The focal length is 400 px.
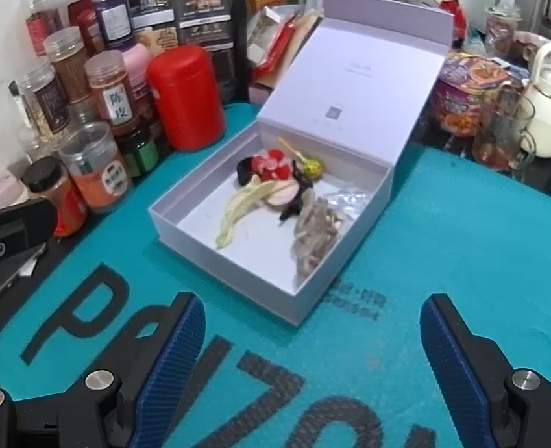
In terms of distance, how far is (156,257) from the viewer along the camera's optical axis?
0.498 meters

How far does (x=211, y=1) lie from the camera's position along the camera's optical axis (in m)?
0.570

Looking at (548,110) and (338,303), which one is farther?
(548,110)

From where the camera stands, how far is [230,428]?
0.349 meters

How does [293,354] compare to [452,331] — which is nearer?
[452,331]

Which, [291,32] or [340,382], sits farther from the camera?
[291,32]

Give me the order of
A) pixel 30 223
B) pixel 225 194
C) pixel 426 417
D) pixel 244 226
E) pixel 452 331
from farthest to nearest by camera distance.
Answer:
pixel 225 194, pixel 244 226, pixel 426 417, pixel 30 223, pixel 452 331

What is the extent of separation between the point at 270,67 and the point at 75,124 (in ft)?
1.062

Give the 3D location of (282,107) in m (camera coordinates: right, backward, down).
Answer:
(0.009, -0.567, -0.170)

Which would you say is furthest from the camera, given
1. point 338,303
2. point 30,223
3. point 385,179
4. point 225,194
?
point 225,194

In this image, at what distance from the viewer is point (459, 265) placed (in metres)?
0.438

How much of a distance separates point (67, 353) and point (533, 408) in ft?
1.539

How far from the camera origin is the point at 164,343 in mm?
96

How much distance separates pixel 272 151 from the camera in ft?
1.788

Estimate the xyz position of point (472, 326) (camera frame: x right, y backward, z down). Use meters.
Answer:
(0.209, -0.386, 0.115)

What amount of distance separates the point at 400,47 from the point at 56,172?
52.6 centimetres

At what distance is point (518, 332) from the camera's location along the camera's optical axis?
14.47 inches

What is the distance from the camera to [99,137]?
21.22 inches

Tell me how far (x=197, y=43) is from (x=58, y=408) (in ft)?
2.098

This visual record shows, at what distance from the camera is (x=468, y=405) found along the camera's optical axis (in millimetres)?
78

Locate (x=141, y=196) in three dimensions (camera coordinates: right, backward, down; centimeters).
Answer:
(-20.2, -57.9, -3.9)

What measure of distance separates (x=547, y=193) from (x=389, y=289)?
32.2 centimetres
